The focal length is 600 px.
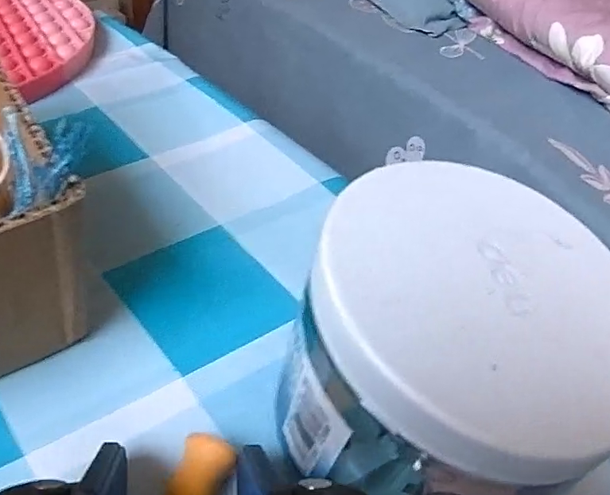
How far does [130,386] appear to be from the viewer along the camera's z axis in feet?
0.592

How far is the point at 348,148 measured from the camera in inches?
29.60

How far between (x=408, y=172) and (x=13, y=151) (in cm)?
12.3

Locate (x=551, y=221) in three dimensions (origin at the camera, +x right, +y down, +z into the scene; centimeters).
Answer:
(7.6, -1.0, 17.1)

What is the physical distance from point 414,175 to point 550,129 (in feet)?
1.834

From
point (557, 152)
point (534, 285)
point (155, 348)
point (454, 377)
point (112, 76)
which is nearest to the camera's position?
point (454, 377)

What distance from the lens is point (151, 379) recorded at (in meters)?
0.184

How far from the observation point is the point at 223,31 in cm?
85.8

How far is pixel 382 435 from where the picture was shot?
131 mm

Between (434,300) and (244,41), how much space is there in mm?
772

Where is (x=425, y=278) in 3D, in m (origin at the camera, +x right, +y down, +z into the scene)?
(0.029, 0.007, 0.140)

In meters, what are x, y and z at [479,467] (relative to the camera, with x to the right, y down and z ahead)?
(0.038, 0.044, 0.115)

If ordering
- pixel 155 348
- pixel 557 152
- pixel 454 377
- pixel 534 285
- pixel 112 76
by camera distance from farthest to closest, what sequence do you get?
pixel 557 152 > pixel 112 76 > pixel 155 348 > pixel 534 285 > pixel 454 377

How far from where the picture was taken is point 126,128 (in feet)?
0.948

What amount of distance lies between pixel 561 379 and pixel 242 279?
131 mm

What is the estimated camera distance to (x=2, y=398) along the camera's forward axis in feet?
0.545

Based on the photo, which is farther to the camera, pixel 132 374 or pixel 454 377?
pixel 132 374

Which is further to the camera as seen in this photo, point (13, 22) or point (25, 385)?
point (13, 22)

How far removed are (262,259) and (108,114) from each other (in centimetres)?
12.8

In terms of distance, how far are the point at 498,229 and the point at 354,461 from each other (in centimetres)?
7.4

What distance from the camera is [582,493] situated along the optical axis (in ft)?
0.607

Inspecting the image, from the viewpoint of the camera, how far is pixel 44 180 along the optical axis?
15.4cm

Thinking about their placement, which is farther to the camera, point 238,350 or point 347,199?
point 238,350
